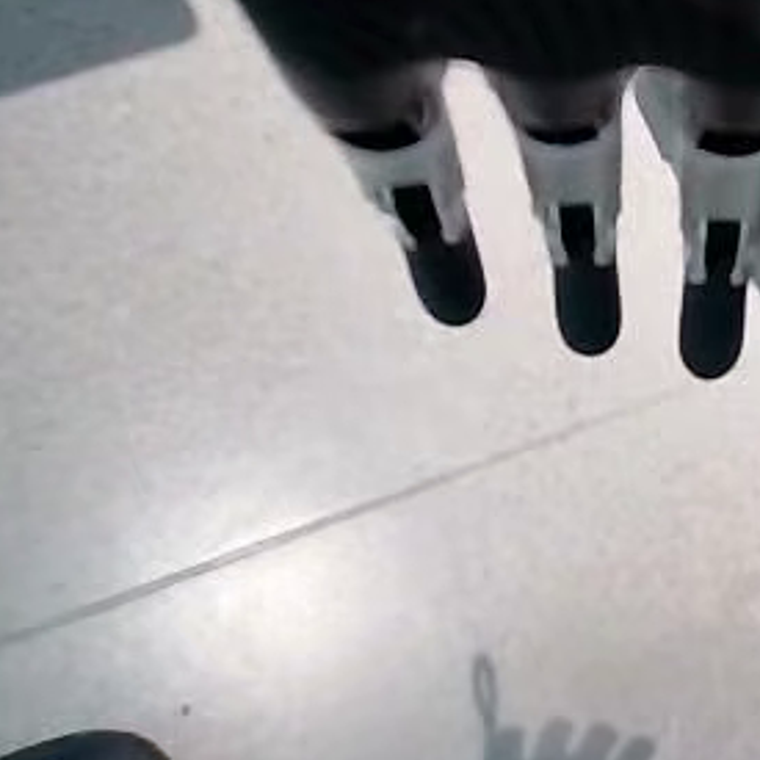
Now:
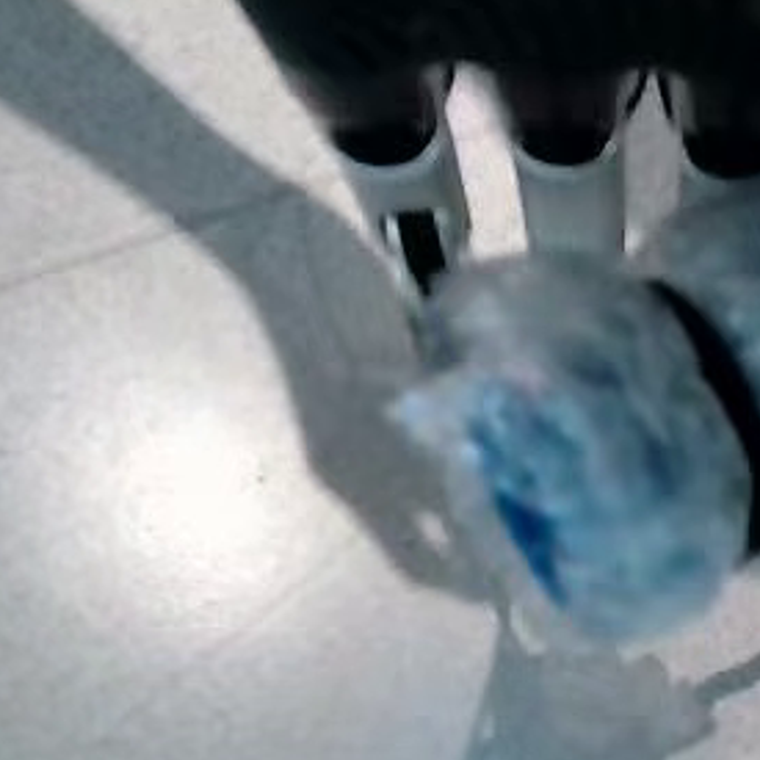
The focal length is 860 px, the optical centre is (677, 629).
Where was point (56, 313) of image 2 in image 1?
[354, 551]
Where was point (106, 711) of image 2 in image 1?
out of view
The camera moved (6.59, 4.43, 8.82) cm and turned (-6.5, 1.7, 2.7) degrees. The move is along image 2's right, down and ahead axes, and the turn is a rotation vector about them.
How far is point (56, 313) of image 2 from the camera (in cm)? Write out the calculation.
In image 1: (354, 551)
Lens distortion: small
With the camera's turn undone = (354, 551) rotated by (6.5, -1.7, -2.7) degrees = (313, 466)
Parallax in x = 313 - 56 = 257 px
Pixels from centre = 313 - 677 = -364 px
Depth = (focal length * move right - pixels from centre * move ahead) / parallax = (860 * 6.59 - (-364) * 8.82) / 257 = (5667.4 - (-3210.48)) / 257 = 8877.88 / 257 = 34.5 cm
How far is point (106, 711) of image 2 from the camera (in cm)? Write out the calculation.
In image 1: out of view, so can't triangulate
Depth: about 34.1 cm
